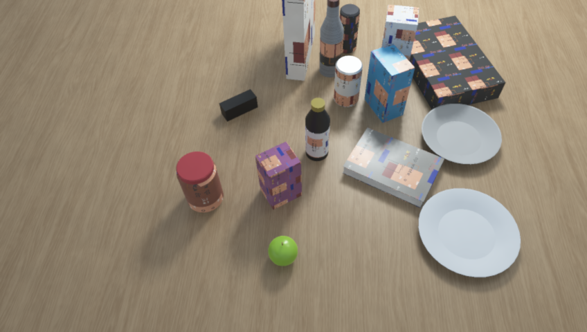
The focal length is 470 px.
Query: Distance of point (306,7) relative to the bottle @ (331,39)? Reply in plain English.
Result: Close to 102 mm.
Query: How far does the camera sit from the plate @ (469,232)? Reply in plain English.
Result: It's roughly 995 mm from the lens.
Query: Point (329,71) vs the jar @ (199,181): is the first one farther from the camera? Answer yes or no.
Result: Yes.
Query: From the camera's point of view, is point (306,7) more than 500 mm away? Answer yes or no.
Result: Yes.
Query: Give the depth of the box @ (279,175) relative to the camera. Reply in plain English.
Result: I'd say 952 mm.
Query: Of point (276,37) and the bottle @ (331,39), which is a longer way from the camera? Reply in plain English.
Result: point (276,37)
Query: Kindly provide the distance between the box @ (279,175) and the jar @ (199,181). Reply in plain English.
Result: Close to 162 mm.
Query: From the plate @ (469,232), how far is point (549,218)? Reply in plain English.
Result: Looks like 183 mm.
